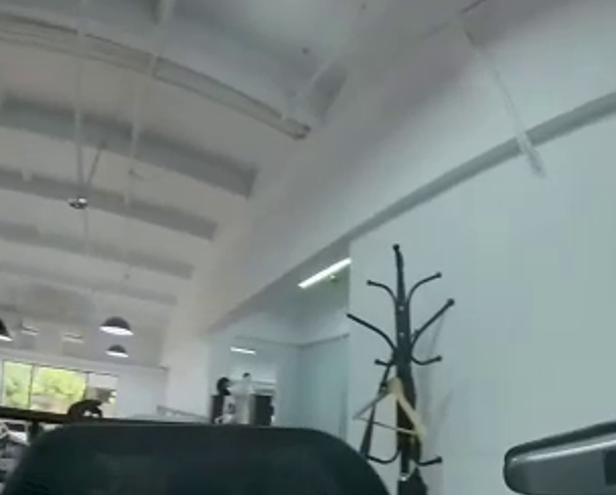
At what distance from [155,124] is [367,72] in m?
1.981

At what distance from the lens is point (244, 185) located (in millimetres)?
3506

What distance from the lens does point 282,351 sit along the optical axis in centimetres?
426.1

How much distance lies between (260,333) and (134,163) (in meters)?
2.679

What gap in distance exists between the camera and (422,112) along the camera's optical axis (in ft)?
5.082

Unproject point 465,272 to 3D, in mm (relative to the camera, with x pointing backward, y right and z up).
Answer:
(-1090, 592, -72)

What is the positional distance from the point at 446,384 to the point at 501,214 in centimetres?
66.5

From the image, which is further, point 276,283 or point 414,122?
point 276,283

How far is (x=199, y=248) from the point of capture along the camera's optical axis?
4634mm

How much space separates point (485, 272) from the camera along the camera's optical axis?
102.0 centimetres

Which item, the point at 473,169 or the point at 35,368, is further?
the point at 35,368

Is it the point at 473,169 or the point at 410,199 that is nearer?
the point at 473,169

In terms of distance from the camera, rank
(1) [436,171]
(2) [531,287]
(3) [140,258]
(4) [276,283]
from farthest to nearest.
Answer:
(3) [140,258]
(4) [276,283]
(1) [436,171]
(2) [531,287]

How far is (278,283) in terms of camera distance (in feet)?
7.979

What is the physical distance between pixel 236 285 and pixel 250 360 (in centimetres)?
173.2

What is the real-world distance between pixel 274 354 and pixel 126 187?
2963 mm

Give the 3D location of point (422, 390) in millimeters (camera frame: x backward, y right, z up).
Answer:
(-1043, 450, -534)

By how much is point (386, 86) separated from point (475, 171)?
101.6cm

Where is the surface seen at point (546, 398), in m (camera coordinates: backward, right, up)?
(-0.679, 0.711, -0.397)

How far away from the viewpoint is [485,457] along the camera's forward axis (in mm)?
737

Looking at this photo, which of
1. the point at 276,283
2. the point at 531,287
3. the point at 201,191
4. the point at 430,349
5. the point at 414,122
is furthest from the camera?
the point at 201,191

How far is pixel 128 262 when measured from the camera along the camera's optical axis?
458.3cm

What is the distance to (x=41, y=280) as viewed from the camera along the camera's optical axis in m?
4.657
